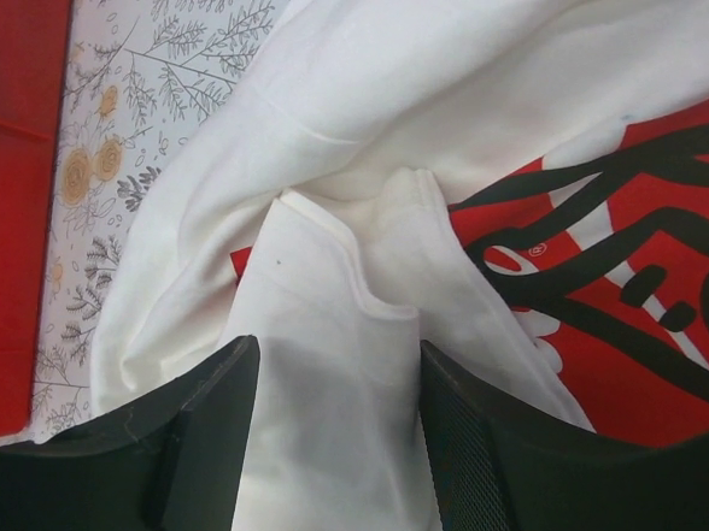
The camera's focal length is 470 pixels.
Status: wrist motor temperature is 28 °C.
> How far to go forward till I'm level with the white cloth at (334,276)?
18 millimeters
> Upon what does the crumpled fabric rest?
A surface with a floral pattern.
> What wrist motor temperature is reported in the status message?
The reported wrist motor temperature is 28 °C.
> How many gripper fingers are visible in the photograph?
Two gripper fingers are visible.
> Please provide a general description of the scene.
A crumpled white cloth with a red and black printed design lies on a pale surface decorated with flowers and leafy sprigs. Black gripper fingers are positioned around a raised fold of the cloth. A red item is partly visible along the left edge.
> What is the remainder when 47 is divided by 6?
The remainder is 5.
